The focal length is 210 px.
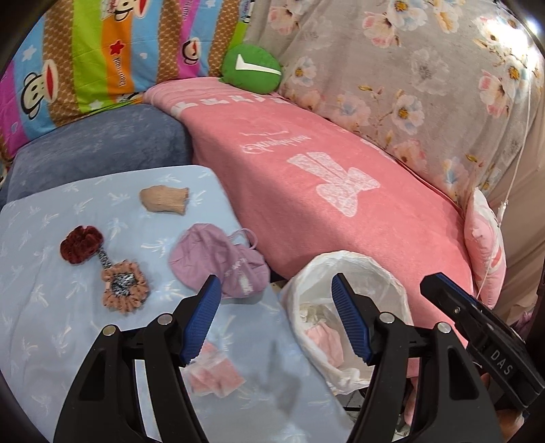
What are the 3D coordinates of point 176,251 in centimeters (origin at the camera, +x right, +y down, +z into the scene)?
(-14.5, 4.2, 27.6)

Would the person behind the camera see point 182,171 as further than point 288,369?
Yes

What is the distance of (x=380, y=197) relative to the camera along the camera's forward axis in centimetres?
53.9

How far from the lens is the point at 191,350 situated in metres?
0.068

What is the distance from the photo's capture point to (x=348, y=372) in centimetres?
23.1

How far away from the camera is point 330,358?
39.6 centimetres

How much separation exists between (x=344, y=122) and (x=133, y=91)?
1033mm

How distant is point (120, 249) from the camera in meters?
0.264

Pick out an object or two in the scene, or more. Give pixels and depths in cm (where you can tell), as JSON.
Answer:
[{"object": "table", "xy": [51, 307]}, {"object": "pink blanket", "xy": [341, 177], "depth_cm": 54.2}, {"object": "dark red scrunchie", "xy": [81, 244]}, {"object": "brown flower scrunchie", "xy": [125, 285], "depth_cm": 21.5}, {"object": "pink crumpled wrapper", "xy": [213, 371], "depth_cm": 19.9}, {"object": "green round cushion", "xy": [251, 68], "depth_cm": 90.7}]

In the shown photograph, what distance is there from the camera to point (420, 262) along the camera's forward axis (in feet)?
1.319

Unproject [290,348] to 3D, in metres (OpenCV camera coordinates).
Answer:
(0.018, 0.171, 0.249)

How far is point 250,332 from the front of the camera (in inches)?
9.91

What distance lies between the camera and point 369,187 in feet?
1.824

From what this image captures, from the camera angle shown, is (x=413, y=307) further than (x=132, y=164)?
No

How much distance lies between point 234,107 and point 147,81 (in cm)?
48.5

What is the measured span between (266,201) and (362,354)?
44.6 centimetres

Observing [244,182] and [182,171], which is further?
[244,182]

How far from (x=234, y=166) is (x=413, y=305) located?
53.4 cm
